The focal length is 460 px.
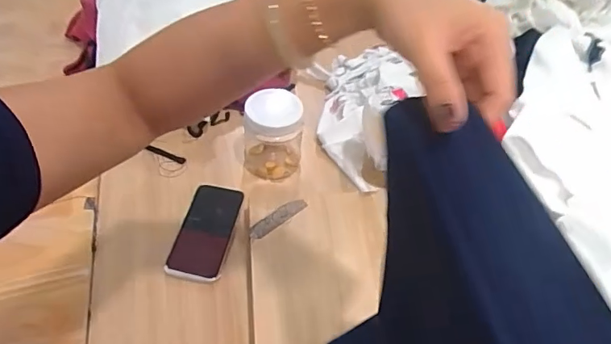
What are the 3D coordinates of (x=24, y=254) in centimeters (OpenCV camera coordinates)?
(-37.8, 11.1, 61.4)

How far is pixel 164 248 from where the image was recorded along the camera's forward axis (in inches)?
25.55

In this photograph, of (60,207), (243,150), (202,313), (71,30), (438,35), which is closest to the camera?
(438,35)

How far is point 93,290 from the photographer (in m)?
0.604

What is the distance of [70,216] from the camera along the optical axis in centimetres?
66.8

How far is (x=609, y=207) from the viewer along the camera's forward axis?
0.663m

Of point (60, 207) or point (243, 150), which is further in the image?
point (243, 150)

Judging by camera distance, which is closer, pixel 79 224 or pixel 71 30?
pixel 79 224

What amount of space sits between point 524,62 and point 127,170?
2.299 feet

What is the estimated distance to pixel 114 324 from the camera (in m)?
0.578

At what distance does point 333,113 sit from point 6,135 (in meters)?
0.646

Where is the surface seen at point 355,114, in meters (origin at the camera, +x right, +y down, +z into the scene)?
(0.093, -0.106, 0.839)

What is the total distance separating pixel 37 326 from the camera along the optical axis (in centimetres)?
55.4

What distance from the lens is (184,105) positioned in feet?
1.227

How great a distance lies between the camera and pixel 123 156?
0.367 meters

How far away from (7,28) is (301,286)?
86.5 cm

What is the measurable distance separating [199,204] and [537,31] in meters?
0.664

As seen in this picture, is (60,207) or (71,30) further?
(71,30)

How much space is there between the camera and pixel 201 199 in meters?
0.711

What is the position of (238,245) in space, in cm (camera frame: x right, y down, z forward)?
(-9.4, 10.5, 64.8)

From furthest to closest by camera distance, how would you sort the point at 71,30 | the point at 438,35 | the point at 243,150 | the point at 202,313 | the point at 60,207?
the point at 71,30 → the point at 243,150 → the point at 60,207 → the point at 202,313 → the point at 438,35

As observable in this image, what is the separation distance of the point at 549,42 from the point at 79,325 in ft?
2.769

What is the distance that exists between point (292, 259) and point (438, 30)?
0.430m
